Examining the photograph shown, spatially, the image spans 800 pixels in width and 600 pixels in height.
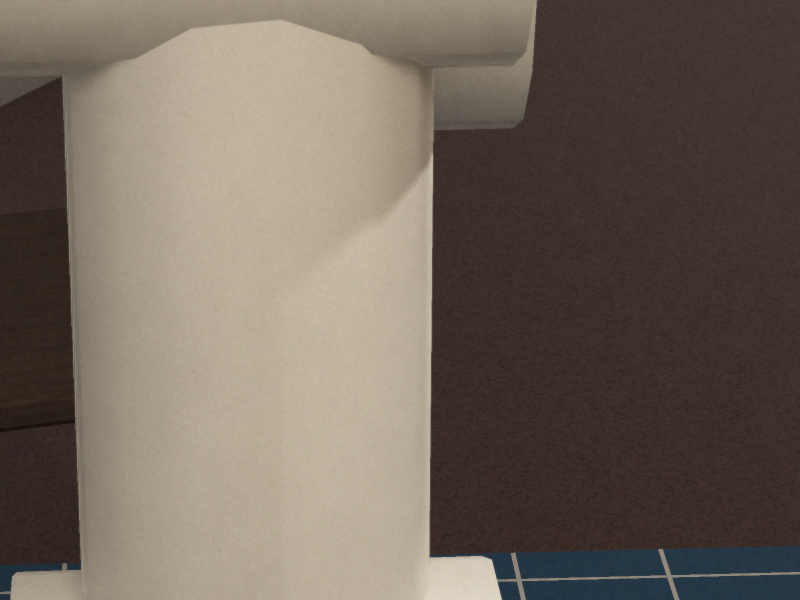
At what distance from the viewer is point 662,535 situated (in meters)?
3.074

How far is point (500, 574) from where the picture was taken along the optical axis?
95.7 cm

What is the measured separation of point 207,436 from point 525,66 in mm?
179

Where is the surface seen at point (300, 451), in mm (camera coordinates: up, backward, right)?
(-31, -596, -21)

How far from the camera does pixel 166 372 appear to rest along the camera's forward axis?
1.940 ft

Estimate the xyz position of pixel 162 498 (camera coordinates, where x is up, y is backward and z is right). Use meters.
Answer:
(-0.042, -0.603, -0.050)

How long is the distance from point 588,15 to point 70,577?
427.2 centimetres

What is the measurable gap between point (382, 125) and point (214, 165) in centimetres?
3.6

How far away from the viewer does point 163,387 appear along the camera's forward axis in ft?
1.946

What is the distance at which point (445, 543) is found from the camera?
3.053 metres

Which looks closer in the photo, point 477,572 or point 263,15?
point 263,15

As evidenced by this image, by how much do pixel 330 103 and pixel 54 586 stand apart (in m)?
0.144

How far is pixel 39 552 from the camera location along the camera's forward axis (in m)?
3.028

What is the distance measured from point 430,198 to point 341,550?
7.7 centimetres

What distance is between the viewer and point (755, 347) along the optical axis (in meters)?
3.550

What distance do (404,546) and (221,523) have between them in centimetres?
4.5

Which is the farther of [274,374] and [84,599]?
[84,599]

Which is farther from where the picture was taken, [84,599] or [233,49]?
[84,599]

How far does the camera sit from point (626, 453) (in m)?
3.264

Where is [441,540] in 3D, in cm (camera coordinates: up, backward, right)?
(-25.7, -306.0, 4.4)

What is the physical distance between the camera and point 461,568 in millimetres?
657
